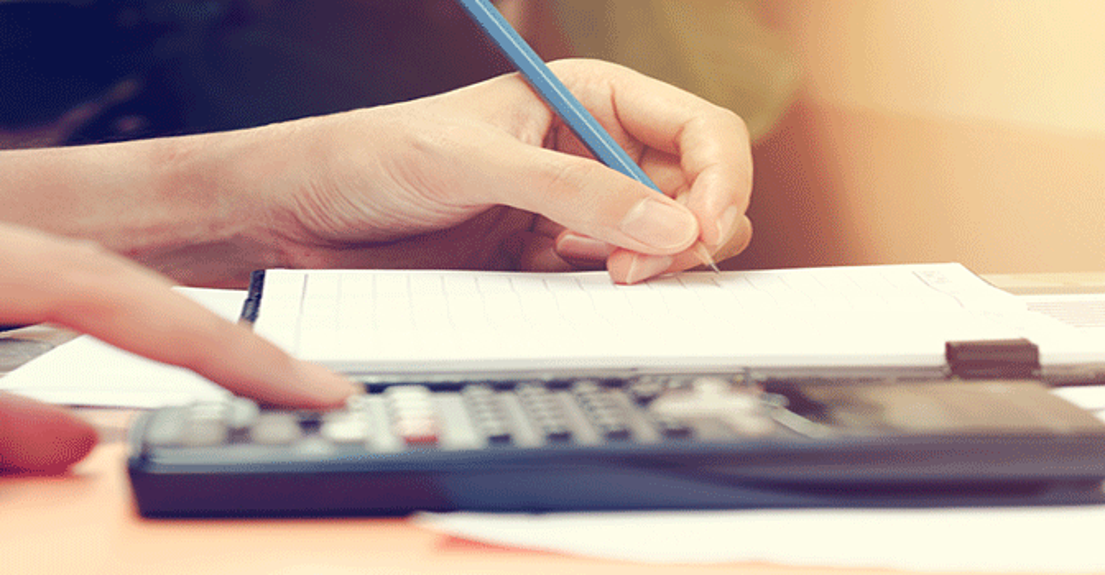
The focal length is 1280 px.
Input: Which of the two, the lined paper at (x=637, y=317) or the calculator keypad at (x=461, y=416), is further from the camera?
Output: The lined paper.
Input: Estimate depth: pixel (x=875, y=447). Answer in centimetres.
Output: 20.8 centimetres from the camera.
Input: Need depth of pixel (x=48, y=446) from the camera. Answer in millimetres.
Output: 218 millimetres.
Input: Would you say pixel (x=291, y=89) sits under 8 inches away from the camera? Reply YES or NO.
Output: NO
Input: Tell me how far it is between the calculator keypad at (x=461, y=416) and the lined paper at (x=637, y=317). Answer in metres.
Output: They're about 0.076 metres apart.
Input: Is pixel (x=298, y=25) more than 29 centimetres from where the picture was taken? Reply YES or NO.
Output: YES
